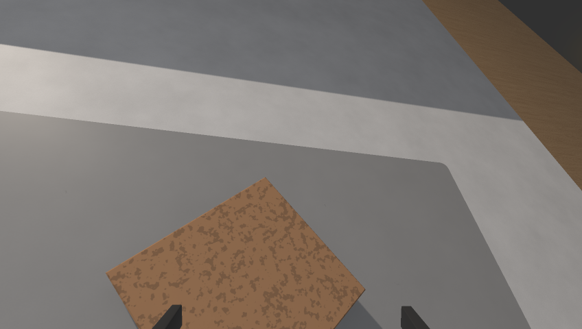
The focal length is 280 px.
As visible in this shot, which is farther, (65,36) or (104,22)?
(104,22)

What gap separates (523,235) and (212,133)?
351 mm

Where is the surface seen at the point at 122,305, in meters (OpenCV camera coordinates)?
(-0.100, 0.084, 0.168)

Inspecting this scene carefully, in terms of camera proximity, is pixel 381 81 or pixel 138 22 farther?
pixel 381 81

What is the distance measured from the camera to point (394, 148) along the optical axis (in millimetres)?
335

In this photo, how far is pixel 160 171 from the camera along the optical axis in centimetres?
22.6

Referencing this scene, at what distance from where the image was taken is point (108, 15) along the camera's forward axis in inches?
12.62

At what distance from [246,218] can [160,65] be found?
7.97 inches

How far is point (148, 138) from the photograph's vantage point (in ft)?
0.788

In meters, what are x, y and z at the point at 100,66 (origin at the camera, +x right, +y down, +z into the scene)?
(-0.183, -0.094, 0.273)

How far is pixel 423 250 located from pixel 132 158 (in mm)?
263

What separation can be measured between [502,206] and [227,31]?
15.87 inches

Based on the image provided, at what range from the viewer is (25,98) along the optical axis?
0.230 meters

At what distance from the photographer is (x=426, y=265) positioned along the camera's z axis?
24.9 cm

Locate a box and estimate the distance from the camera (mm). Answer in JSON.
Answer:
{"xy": [239, 271], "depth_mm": 179}

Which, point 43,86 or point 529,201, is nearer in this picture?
point 43,86

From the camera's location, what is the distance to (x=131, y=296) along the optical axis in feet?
0.508

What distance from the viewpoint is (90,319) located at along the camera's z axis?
0.160 meters
